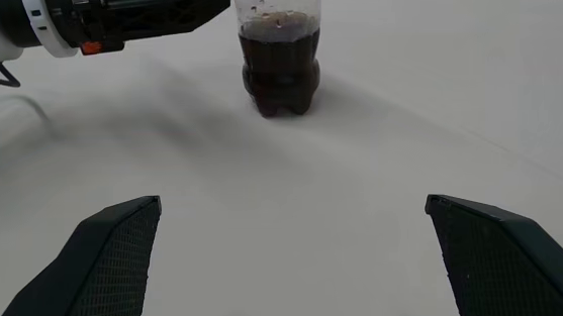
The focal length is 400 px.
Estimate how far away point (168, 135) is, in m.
0.324
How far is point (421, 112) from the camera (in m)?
0.315
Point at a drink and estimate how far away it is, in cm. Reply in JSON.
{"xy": [280, 42], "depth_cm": 27.5}
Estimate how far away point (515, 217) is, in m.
0.076
